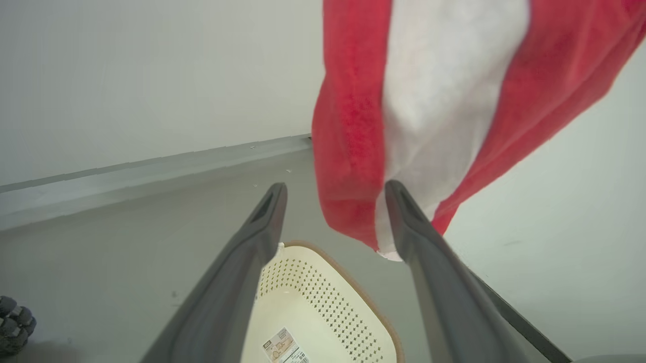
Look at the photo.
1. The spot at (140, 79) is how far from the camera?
Close to 56.2 centimeters.
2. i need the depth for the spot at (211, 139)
76.7 centimeters or so.
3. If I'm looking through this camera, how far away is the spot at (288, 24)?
Depth: 70.3 centimeters.
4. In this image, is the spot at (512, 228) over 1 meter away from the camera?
No.
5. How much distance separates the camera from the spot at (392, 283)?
Roughly 51.7 centimeters.
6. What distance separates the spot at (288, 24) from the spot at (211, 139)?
Around 40.5 centimeters, point to point.
